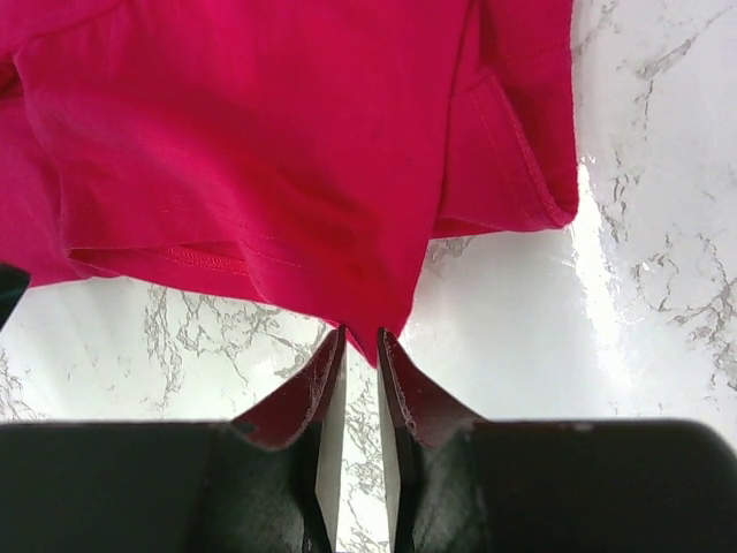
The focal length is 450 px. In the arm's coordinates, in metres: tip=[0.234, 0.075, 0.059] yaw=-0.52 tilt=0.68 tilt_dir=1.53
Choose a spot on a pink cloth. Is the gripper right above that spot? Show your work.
Pink cloth: pixel (261, 150)
Going straight down, the gripper lands at: (378, 320)
Error right in the picture ~ -0.048 m
Error up in the picture ~ 0.061 m
Picture right, in the arm's axes = (cos(yaw), sin(yaw)) = (cos(-0.52), sin(-0.52)) = (0.868, -0.497)
Picture up, in the arm's axes = (-sin(yaw), cos(yaw)) = (0.497, 0.868)
Move = error right * picture right + error up * picture up = -0.048 * (0.868, -0.497) + 0.061 * (0.497, 0.868) = (-0.011, 0.077) m
Target = tip + move = (0.234, 0.075) + (-0.011, 0.077) = (0.223, 0.152) m
Length of the move = sqrt((-0.011)**2 + 0.077**2) = 0.078 m
Lined up (within 0.02 m)? 0.078 >= 0.02, so no
